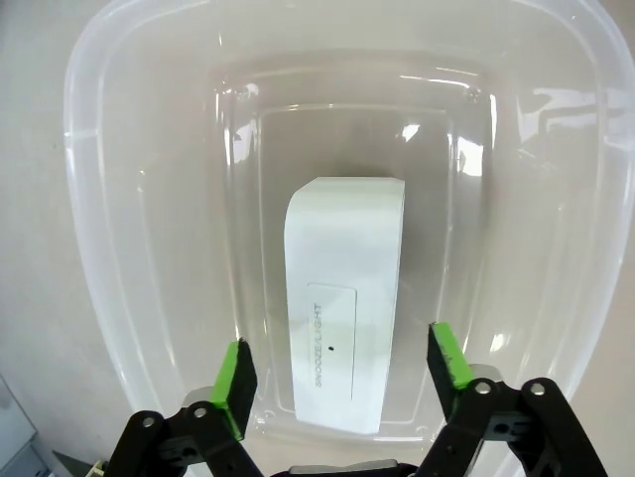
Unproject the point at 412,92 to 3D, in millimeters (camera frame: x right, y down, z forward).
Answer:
(51, -81, 178)

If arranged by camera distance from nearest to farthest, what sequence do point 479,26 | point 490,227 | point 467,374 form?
point 467,374
point 479,26
point 490,227

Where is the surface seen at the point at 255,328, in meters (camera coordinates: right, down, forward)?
(-0.045, 0.062, 0.253)

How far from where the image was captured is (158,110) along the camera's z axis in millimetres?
158

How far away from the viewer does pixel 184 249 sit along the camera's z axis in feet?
0.648

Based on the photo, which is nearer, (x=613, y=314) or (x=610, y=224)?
(x=610, y=224)

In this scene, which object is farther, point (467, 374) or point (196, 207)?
point (196, 207)

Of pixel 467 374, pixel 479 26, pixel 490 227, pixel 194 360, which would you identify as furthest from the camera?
pixel 194 360

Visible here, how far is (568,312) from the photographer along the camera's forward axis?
0.203 m

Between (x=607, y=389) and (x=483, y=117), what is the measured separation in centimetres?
25.7

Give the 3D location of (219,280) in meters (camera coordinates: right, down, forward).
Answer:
(-0.066, 0.025, 0.235)

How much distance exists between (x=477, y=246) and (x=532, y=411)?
0.444 ft

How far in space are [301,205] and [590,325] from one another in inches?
8.91

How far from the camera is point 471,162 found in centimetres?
18.6

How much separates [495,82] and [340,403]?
19.3 centimetres

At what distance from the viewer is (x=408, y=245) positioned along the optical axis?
211 mm

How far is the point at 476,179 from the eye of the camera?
0.188 meters

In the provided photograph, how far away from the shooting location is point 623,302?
19.1 centimetres

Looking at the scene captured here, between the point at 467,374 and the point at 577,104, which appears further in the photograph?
the point at 577,104

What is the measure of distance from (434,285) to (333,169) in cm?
9.5

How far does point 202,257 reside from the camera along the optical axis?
0.713 ft

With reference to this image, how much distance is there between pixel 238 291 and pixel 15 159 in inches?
10.73

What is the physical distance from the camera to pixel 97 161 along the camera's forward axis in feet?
0.449
